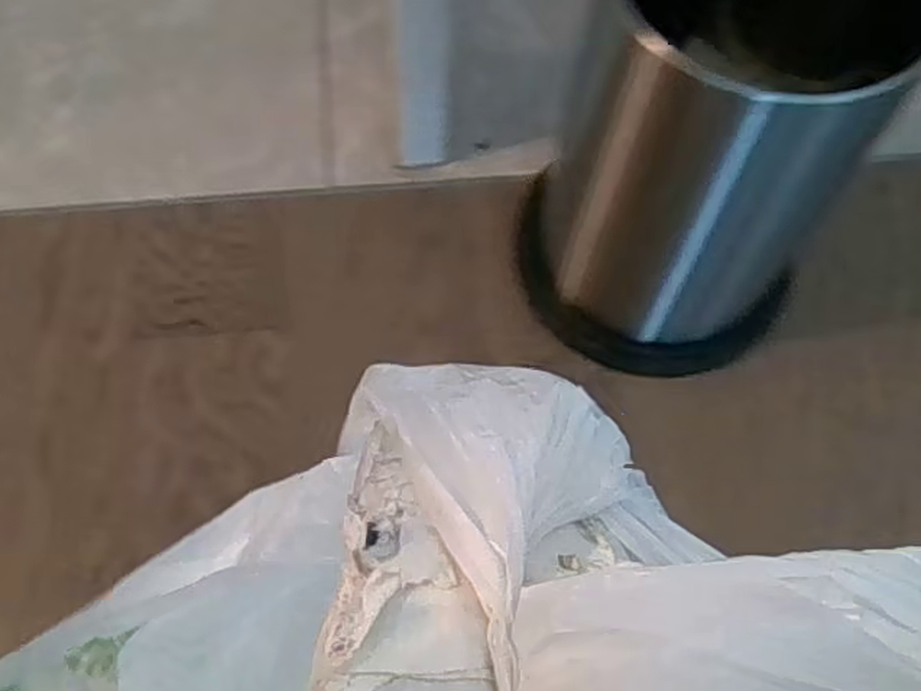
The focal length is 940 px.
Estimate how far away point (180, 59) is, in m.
0.867
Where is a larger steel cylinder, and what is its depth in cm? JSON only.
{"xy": [754, 58], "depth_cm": 63.2}
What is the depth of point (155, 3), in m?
0.891
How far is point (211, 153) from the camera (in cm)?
83.0
